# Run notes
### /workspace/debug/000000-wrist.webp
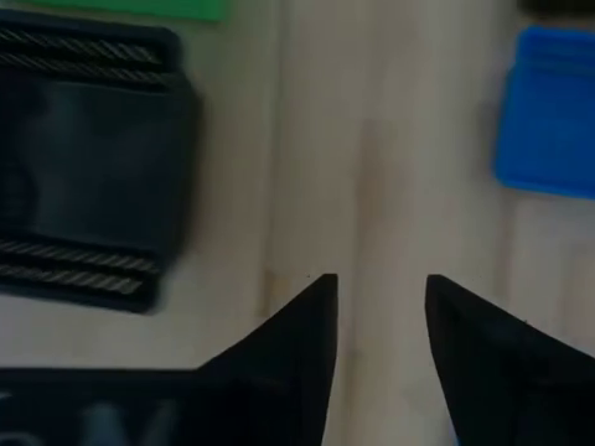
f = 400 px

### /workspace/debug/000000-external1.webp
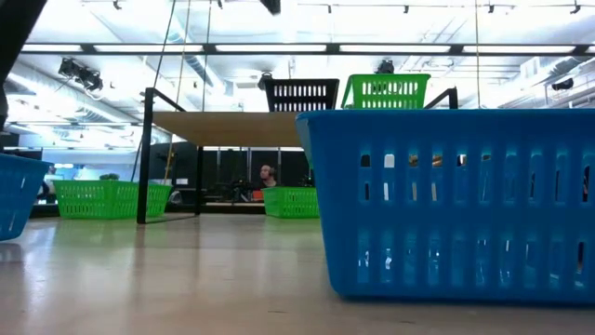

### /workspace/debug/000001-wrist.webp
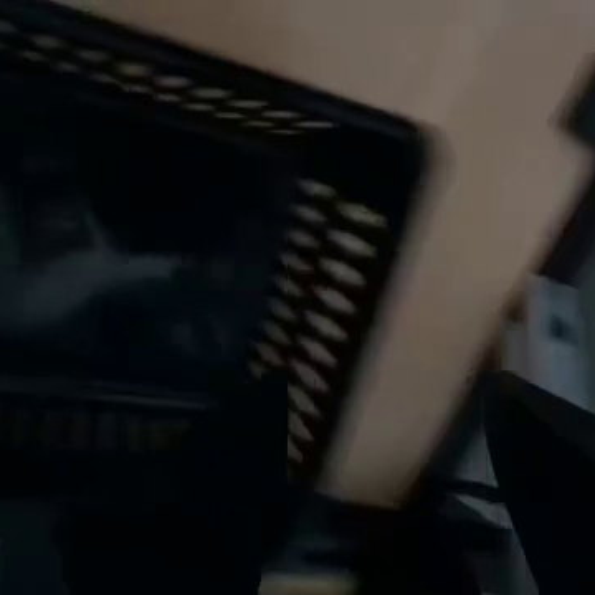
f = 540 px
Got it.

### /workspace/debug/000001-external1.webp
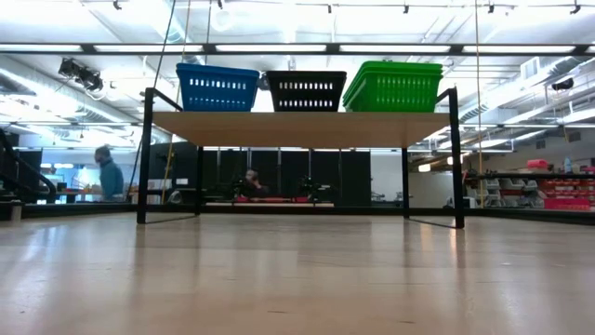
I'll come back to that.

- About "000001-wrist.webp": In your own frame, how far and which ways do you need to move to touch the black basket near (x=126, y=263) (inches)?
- 2.6 inches to the left, 0.7 inches up and 1.4 inches forward from the fingertips.
